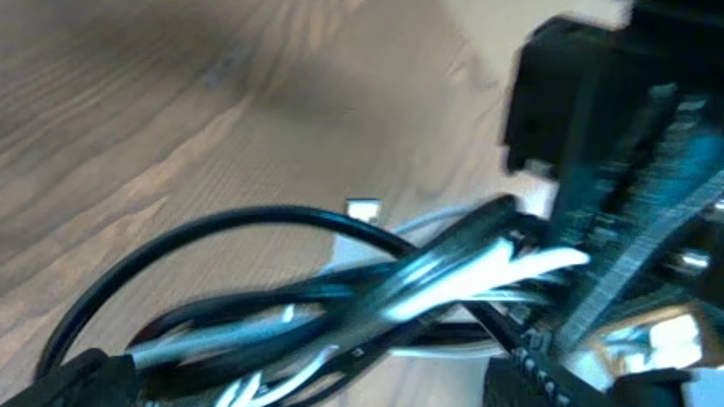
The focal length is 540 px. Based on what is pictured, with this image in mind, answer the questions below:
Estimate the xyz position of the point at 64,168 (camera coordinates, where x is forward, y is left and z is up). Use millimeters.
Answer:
(306, 179, 21)

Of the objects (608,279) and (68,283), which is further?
(68,283)

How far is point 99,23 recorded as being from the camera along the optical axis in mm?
362

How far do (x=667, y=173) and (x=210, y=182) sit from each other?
1.009 feet

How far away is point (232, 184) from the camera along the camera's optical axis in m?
0.400

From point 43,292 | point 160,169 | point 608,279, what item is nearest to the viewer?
point 608,279

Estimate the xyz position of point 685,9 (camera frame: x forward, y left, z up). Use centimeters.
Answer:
(13.8, -8.0, 4.9)

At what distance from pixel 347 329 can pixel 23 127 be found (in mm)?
273

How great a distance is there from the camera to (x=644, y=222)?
13.4 centimetres

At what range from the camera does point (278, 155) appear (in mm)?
449

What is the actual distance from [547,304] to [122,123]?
1.009ft

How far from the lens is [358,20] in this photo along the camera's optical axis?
641 millimetres

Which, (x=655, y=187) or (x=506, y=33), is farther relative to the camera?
(x=506, y=33)

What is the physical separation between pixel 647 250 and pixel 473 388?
17.09 inches

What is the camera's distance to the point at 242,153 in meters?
0.419

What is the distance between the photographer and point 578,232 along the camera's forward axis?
5.53 inches

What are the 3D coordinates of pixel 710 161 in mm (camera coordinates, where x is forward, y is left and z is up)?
(139, -86, 10)

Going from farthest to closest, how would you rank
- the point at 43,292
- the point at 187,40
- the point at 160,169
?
the point at 187,40 → the point at 160,169 → the point at 43,292

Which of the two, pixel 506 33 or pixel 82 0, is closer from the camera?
pixel 82 0

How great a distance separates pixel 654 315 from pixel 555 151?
0.056 m

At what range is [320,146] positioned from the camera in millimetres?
495

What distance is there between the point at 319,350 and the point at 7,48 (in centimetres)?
30.5

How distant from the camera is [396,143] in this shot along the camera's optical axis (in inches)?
23.49
